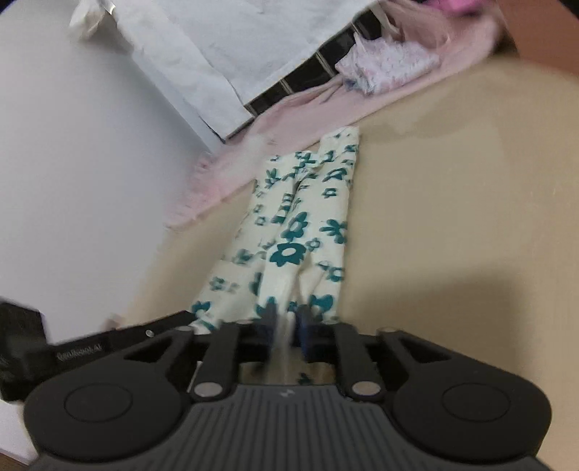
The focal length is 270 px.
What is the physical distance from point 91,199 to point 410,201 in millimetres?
661

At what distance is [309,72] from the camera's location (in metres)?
0.646

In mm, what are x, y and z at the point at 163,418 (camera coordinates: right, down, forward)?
(-27, 36, 45)

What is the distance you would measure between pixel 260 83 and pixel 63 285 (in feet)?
2.246

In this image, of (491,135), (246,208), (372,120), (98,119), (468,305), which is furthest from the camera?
(98,119)

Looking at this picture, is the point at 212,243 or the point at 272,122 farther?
the point at 272,122

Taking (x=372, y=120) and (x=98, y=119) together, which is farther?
(x=98, y=119)

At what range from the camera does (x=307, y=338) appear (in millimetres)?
95

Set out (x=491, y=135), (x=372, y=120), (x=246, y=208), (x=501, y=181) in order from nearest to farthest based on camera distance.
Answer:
(x=501, y=181) < (x=491, y=135) < (x=372, y=120) < (x=246, y=208)

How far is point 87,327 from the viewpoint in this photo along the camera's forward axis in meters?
0.424

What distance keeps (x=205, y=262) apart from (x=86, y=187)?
0.429 meters

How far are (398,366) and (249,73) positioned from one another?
0.754 m

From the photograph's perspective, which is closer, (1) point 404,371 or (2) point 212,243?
(1) point 404,371

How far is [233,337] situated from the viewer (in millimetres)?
83

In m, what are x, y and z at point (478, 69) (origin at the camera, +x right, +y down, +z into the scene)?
(0.311, -0.298, 0.289)

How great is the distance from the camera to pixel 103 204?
538 millimetres

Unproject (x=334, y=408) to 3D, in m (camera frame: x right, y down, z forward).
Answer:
(0.010, 0.035, 0.052)

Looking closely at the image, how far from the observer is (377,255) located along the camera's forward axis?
0.182 m

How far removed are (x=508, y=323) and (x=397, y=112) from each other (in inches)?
13.61

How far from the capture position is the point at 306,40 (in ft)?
1.724

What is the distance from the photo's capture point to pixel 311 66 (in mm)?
633

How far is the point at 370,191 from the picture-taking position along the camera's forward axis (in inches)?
9.41

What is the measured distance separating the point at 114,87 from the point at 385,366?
3.238ft
